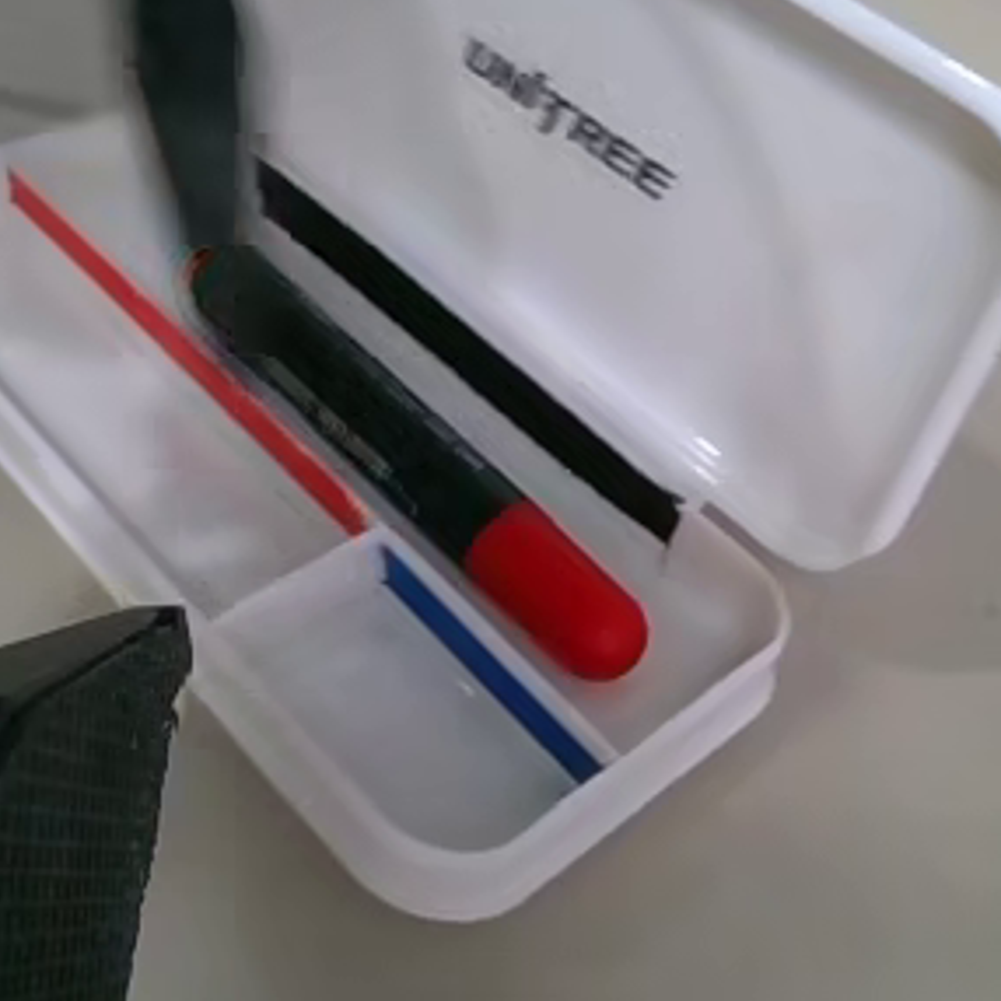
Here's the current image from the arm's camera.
Width-wise, the bright red cap comes in at 18 mm.
Physically, the bright red cap is about 37 mm in length.
